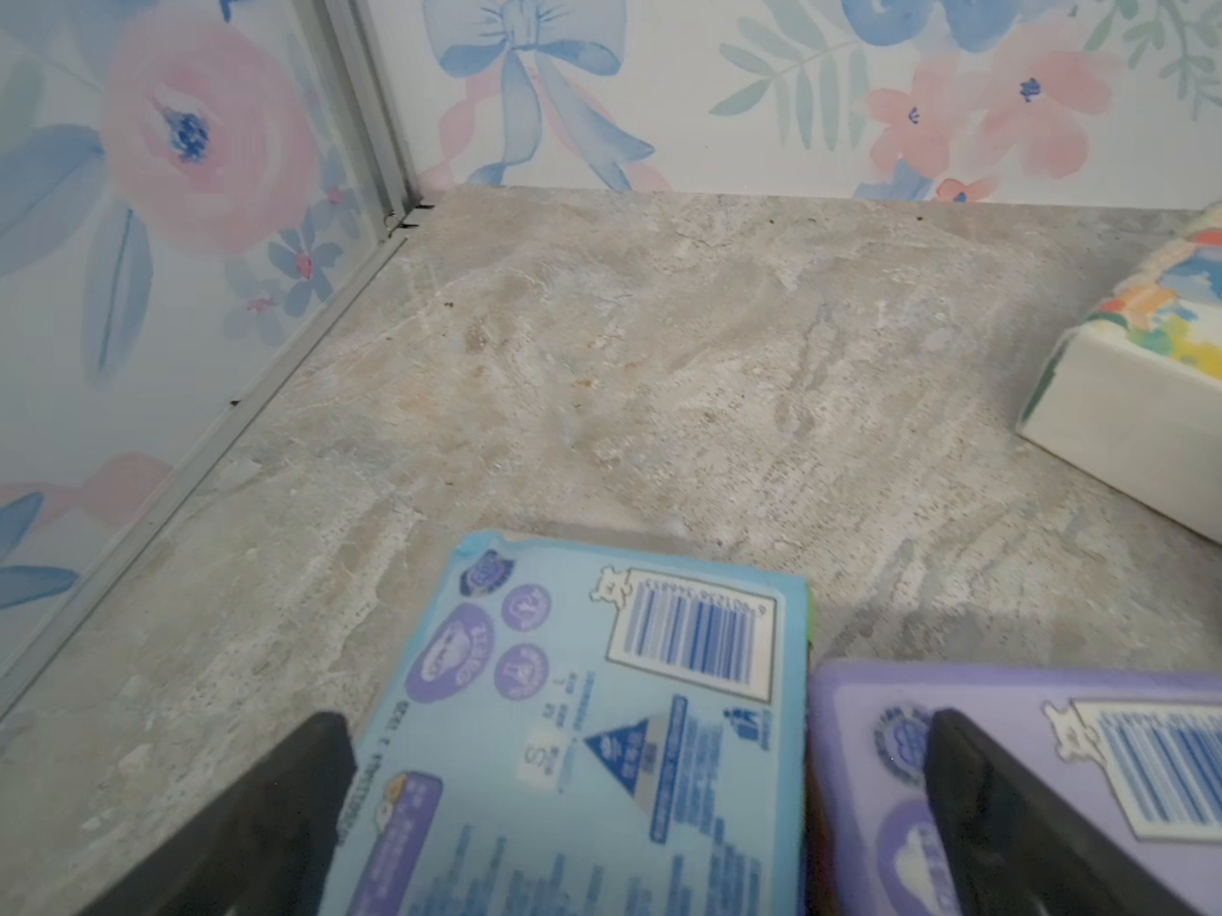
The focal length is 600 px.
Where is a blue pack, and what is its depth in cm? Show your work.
Location: (538, 774)
Endpoints: (367, 725), (805, 731)
Size in pixels = √((805 - 367)² + (731 - 725)²) = 438 px
Actual size ≈ 9.2 cm
Distance from the camera = focal length × actual size / size in pixels = 600 × 9.2 / 438 = 12.6 cm
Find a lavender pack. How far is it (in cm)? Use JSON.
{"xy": [1165, 739], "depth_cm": 11.8}
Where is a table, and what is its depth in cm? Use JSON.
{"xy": [720, 369], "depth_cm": 28.9}
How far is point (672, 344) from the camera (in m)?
0.304
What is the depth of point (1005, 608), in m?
0.197
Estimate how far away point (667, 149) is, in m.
0.436
